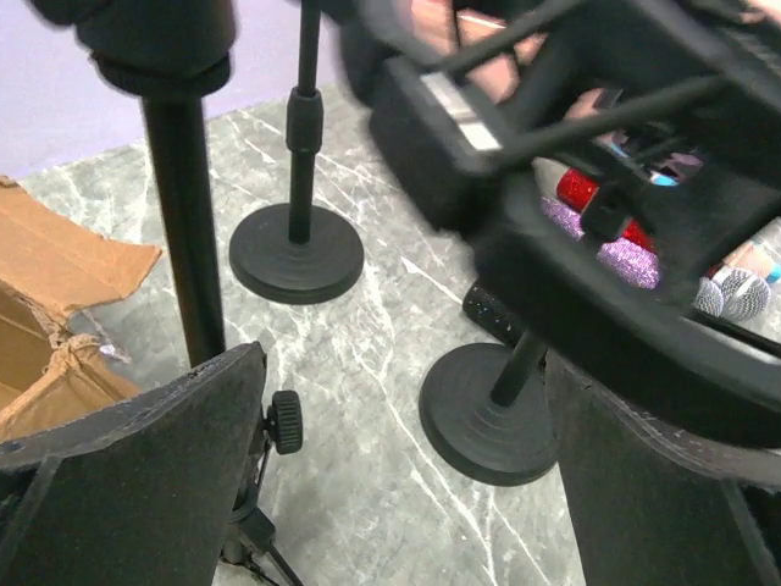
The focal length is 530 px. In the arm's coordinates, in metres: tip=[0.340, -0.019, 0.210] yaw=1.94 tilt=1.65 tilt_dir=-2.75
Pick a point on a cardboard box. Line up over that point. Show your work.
Cardboard box: pixel (10, 267)
Where the gripper would land: (351, 573)
Error right in the picture ≈ -0.164 m
Error up in the picture ≈ 0.070 m
Picture right, in the arm's axes = (cos(yaw), sin(yaw)) = (cos(1.94), sin(1.94)) = (-0.361, 0.933)
Picture up, in the arm's axes = (-sin(yaw), cos(yaw)) = (-0.933, -0.361)
Move = error right × picture right + error up × picture up = -0.164 × (-0.361, 0.933) + 0.070 × (-0.933, -0.361) = (-0.006, -0.178) m
Goal = tip + move = (0.340, -0.019) + (-0.006, -0.178) = (0.334, -0.197) m
Distance to move = √((-0.006)² + (-0.178)²) = 0.178 m
Lined up already (within 0.02 m)? 0.178 ≥ 0.02, so no
